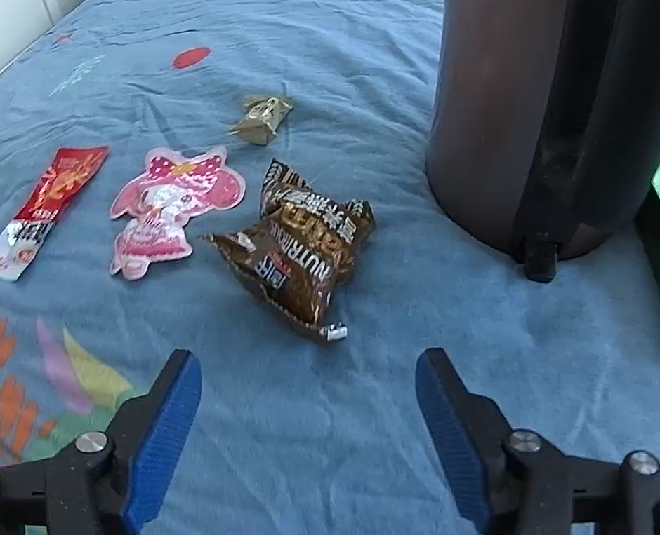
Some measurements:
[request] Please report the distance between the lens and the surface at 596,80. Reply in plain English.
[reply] The depth is 13.6 centimeters.
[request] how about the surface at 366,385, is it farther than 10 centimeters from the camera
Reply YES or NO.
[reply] YES
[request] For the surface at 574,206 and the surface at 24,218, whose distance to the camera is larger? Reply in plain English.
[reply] Probably the surface at 24,218.
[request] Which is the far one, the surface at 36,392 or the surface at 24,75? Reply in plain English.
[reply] Probably the surface at 24,75.
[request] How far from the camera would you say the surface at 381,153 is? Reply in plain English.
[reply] It's about 29.0 centimeters away.
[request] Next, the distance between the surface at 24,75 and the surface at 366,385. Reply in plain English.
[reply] Roughly 70.2 centimeters in a straight line.
